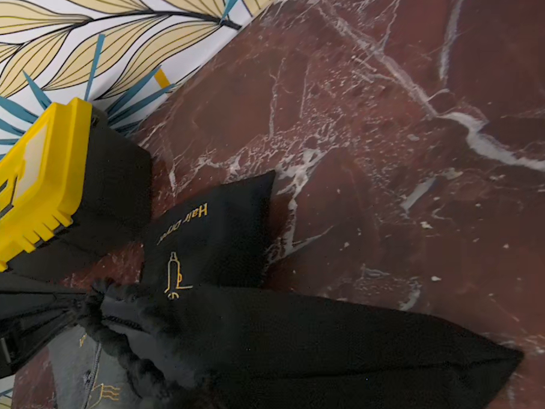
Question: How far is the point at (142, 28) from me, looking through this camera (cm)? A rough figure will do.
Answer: 60

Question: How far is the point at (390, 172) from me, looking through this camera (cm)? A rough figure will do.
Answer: 40

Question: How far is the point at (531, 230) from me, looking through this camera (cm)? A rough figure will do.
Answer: 33

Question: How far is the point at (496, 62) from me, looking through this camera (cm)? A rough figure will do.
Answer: 38

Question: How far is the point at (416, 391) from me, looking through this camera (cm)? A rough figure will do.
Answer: 26

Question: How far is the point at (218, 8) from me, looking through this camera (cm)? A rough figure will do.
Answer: 61

